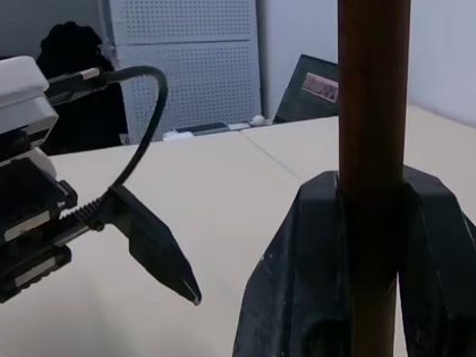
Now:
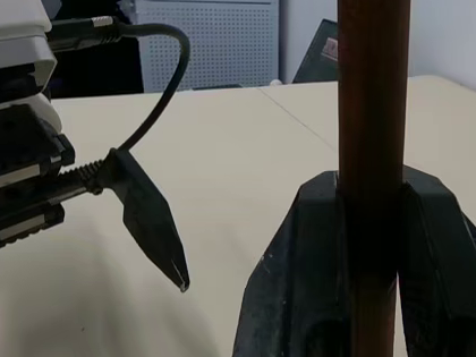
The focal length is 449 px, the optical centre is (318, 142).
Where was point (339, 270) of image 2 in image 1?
on the gripper
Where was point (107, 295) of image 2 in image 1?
[105, 344]
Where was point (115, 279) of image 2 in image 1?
[112, 327]
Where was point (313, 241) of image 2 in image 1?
on the gripper
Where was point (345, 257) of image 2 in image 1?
on the gripper
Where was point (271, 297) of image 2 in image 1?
on the gripper
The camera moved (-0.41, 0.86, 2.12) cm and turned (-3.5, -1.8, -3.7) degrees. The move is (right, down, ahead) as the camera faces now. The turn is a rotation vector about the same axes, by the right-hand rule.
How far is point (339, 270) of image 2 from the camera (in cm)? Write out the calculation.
Same point in image 1: it moves with the camera, so can't triangulate
Depth ≈ 6.3 cm
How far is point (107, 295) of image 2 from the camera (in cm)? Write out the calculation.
Same point in image 1: (105, 344)
Lens distortion: small
Corrected for the turn = (105, 344) rotated by (3.5, 1.8, 3.7) degrees = (116, 296)
Shift in x = 116 − 107 = 9 px, too small to triangulate
Depth ≈ 30.4 cm
